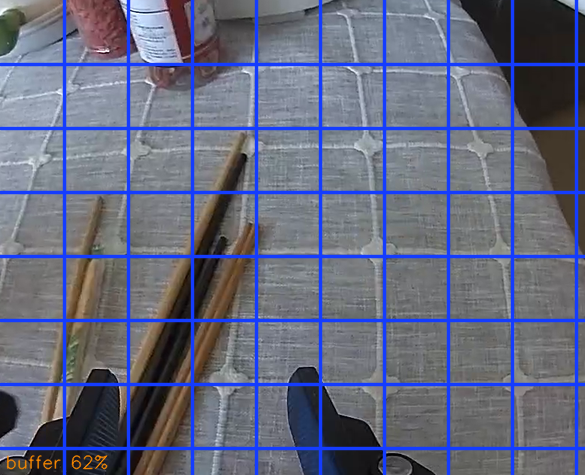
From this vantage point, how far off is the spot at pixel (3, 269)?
Approximately 24.2 cm.
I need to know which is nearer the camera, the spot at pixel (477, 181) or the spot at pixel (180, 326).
The spot at pixel (180, 326).
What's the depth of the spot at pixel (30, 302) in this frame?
Approximately 23.1 cm.
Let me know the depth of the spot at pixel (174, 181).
Approximately 26.8 cm.
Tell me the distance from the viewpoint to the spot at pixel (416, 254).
Approximately 23.9 cm.
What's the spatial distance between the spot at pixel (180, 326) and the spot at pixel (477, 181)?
Approximately 18.6 cm.
